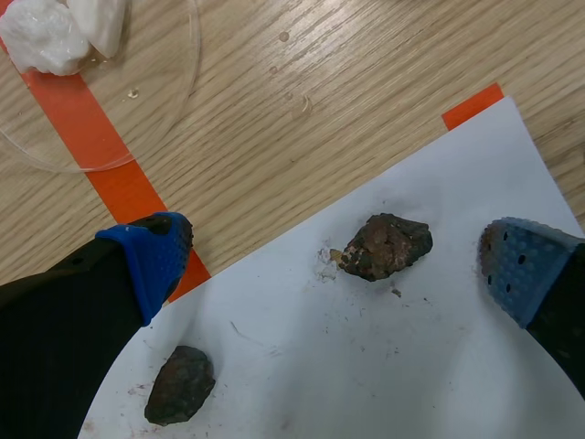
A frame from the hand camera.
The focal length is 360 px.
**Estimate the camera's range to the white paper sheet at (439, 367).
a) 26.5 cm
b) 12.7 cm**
b

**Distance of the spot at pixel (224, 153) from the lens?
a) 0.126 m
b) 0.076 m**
a

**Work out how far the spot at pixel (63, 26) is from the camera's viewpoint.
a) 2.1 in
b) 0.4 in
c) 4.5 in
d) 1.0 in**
c

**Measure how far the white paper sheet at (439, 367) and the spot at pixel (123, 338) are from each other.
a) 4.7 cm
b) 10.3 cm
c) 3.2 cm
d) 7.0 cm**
b

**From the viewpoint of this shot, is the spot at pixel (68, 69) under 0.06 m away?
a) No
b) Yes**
a

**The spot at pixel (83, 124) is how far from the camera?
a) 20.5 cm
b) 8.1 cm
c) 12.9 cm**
c

